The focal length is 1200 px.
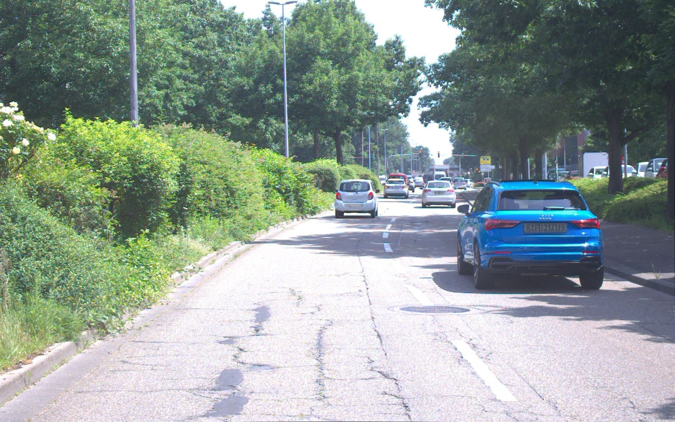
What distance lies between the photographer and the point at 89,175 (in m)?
16.0

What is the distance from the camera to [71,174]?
15.9 metres

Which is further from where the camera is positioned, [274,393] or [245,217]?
[245,217]

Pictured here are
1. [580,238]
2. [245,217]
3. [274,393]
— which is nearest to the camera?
[274,393]

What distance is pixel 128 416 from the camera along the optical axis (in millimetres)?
7782

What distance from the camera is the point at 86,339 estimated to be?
10823 millimetres

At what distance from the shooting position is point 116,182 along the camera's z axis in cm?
2018

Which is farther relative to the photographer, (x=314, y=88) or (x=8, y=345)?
(x=314, y=88)

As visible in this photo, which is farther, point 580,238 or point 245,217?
point 245,217

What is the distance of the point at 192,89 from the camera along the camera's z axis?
229 ft

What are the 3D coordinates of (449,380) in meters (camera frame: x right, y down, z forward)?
(0.88, 1.33, 9.33)

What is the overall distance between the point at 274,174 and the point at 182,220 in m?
15.2

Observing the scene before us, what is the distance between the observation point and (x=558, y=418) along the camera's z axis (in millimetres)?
7826

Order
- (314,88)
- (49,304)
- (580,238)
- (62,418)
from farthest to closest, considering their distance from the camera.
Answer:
1. (314,88)
2. (580,238)
3. (49,304)
4. (62,418)

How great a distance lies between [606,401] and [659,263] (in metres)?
12.3

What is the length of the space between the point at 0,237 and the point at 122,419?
4011mm

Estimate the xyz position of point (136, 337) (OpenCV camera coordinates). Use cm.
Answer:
(-193, 125, 1168)

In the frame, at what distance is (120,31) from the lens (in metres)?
53.4

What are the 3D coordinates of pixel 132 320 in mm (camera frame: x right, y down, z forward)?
(-2077, 1161, 12331)

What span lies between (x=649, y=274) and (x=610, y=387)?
32.1ft

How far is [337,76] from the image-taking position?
73193mm

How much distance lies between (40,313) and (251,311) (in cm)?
418

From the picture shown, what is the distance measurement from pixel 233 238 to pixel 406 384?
57.0ft
